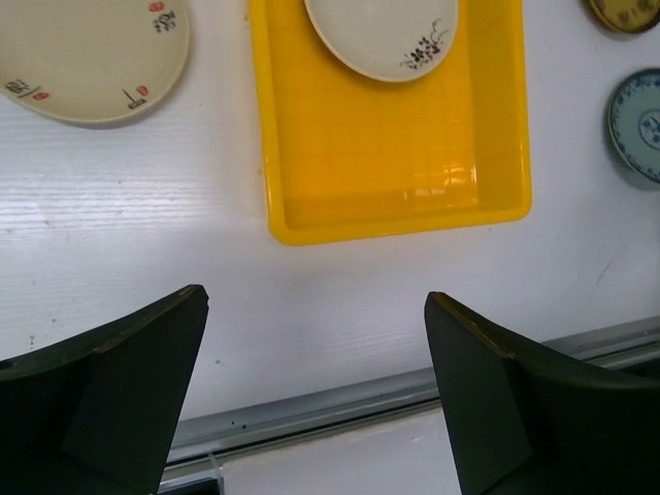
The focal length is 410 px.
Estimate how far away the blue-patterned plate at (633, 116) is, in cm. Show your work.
Physical span ≈ 11.2 cm
Edges: (634, 74), (634, 168)
Span in pixels = 168 - 74 = 94 px
Distance = focal length · physical span / span in pixels = 410 · 11.2 / 94 = 48.9 cm
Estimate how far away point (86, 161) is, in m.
0.306
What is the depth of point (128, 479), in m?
0.095
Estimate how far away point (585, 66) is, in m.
0.467
